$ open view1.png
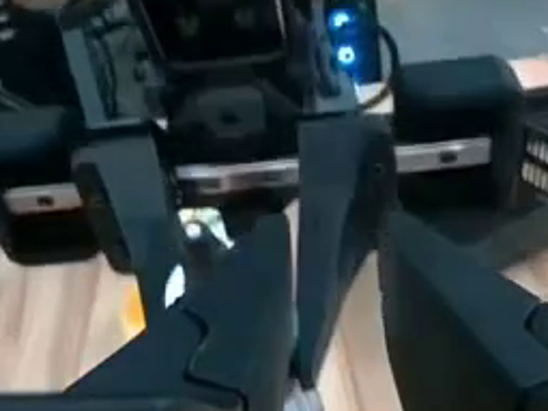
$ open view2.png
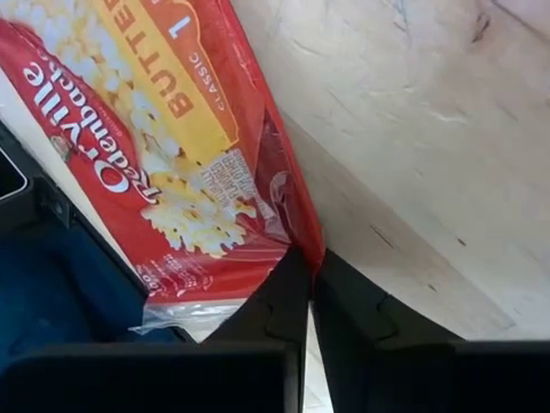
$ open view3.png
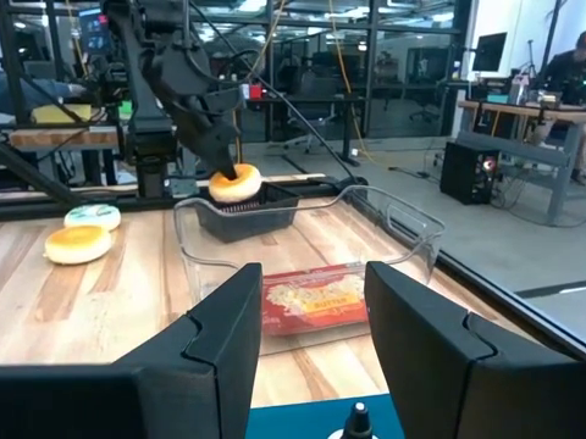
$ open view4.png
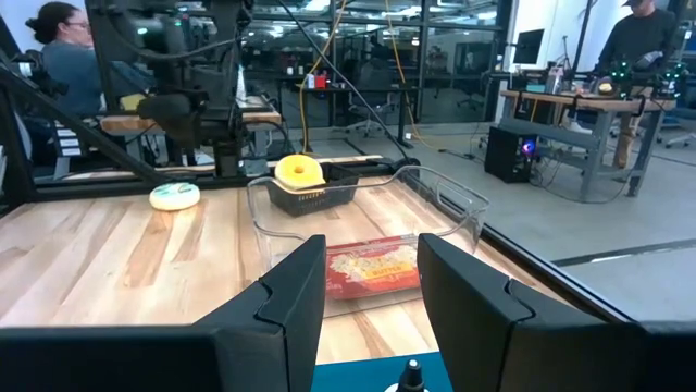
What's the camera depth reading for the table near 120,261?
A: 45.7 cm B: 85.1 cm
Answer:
A: 45.7 cm
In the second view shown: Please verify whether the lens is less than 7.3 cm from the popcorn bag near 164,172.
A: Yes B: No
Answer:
B: No
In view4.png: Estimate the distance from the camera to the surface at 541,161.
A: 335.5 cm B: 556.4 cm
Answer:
A: 335.5 cm
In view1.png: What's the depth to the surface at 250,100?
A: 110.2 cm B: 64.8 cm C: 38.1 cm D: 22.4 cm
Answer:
D: 22.4 cm
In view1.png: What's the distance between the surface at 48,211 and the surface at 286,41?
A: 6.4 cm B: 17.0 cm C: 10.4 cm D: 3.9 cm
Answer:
C: 10.4 cm
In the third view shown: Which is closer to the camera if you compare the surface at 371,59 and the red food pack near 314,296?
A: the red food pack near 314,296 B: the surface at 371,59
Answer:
A: the red food pack near 314,296
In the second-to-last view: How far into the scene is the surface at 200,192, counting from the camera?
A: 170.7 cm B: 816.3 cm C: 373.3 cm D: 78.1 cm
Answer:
D: 78.1 cm
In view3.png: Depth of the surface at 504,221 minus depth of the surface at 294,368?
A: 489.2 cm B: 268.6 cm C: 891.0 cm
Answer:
B: 268.6 cm
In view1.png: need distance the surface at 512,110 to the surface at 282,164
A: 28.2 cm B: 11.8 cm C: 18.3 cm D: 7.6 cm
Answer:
D: 7.6 cm
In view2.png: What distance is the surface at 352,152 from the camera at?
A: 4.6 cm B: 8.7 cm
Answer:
B: 8.7 cm
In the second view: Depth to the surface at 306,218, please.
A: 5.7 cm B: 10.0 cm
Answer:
B: 10.0 cm
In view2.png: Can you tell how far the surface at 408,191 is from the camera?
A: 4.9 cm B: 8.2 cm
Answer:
B: 8.2 cm
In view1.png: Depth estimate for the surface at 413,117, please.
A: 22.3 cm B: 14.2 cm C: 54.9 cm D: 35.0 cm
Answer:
A: 22.3 cm
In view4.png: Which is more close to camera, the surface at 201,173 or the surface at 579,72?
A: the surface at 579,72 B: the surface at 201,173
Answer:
B: the surface at 201,173
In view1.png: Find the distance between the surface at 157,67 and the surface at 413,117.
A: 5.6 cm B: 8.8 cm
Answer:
B: 8.8 cm
